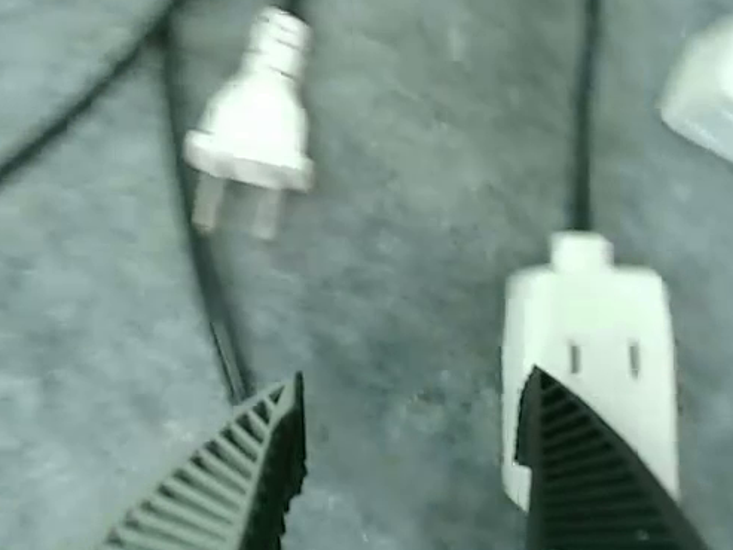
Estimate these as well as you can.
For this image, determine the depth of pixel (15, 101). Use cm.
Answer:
~12.7 cm
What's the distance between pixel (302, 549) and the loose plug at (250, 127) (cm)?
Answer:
~8.5 cm
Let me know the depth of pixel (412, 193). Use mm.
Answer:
~132 mm
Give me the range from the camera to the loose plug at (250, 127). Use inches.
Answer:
~4.8 in
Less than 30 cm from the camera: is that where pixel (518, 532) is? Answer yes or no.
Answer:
yes
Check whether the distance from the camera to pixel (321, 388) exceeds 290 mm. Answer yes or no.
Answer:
no
